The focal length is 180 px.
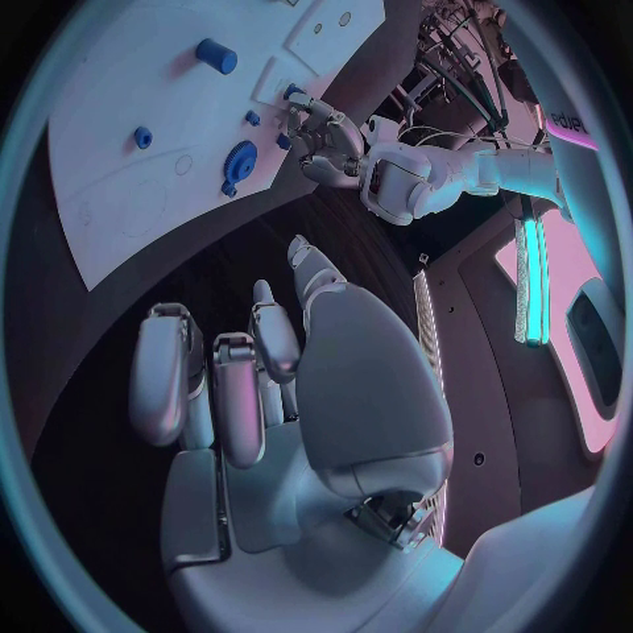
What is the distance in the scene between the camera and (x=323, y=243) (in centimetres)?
114.7

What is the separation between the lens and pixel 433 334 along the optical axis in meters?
1.641

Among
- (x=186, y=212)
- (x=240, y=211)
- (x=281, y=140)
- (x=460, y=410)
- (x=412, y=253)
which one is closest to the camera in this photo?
(x=186, y=212)

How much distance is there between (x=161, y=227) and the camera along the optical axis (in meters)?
0.175

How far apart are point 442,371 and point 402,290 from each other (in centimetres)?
97.8

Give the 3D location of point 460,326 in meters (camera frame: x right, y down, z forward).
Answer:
(1.498, 0.080, 1.414)

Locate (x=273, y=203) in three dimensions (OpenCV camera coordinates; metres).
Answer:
(-0.117, -0.277, 0.494)

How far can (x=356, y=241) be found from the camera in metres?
1.580

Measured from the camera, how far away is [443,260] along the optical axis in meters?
2.160

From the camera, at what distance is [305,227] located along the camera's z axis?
1029 millimetres

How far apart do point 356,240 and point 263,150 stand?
1477 mm

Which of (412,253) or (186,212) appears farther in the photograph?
(412,253)

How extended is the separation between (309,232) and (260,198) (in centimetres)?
67.6

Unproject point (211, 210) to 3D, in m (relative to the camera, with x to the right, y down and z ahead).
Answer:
(-0.180, -0.152, 0.266)

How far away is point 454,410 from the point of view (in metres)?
1.053

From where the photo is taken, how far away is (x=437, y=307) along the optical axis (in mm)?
1803

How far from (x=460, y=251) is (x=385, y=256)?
4.036ft

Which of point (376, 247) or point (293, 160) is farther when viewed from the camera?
point (376, 247)

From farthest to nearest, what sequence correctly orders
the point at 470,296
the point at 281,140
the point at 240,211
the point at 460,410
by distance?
the point at 470,296 > the point at 460,410 > the point at 240,211 > the point at 281,140

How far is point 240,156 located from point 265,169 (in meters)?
0.116

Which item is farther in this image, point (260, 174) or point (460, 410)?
point (460, 410)

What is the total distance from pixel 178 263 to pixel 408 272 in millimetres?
2913

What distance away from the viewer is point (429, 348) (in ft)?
5.163
